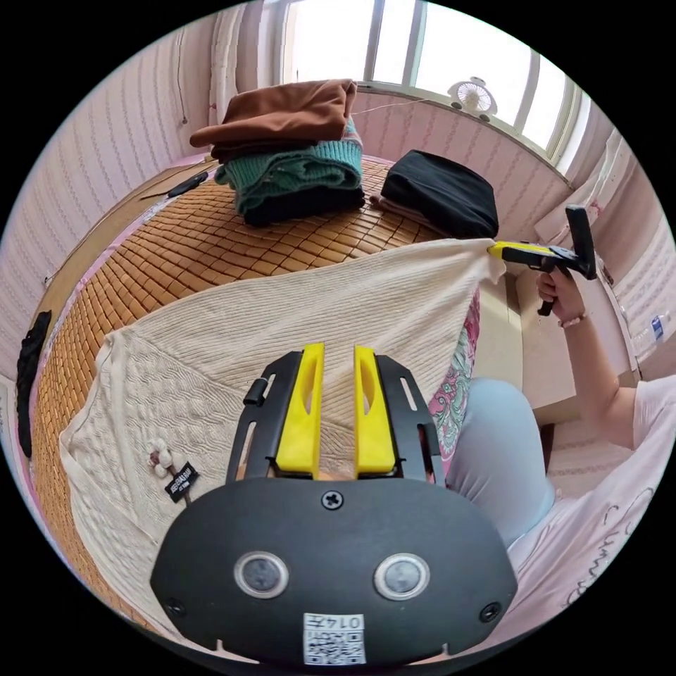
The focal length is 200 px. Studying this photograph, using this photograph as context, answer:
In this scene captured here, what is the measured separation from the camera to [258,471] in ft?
0.182

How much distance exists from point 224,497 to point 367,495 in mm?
42

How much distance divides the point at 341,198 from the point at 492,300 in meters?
1.225

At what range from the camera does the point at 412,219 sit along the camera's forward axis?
0.349m

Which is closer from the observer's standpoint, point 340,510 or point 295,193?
point 340,510

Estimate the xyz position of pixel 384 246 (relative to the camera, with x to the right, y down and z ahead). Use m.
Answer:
(0.078, -0.175, 0.321)

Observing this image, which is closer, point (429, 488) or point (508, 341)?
point (429, 488)

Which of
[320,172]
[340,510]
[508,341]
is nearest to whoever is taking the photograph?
[340,510]

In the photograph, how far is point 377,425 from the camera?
0.074 m

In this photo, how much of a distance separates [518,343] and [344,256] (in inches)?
50.79

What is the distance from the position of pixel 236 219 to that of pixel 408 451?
49.3 centimetres

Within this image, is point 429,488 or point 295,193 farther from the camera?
point 295,193

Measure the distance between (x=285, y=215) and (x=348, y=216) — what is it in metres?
0.126

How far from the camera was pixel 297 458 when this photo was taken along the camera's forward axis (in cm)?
6.1

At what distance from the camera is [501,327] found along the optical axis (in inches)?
38.48

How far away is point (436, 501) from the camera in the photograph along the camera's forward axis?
1.69 inches

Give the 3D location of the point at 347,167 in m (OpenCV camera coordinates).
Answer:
(0.012, -0.302, 0.256)

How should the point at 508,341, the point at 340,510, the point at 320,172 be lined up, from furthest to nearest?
the point at 508,341 > the point at 320,172 > the point at 340,510

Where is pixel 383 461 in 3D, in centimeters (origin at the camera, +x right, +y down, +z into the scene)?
(1.5, 4.0, 6.1)

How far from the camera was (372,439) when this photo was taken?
68 millimetres

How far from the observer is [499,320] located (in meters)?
0.996

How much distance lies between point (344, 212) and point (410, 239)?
5.76 inches

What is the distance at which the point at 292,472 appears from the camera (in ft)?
0.194
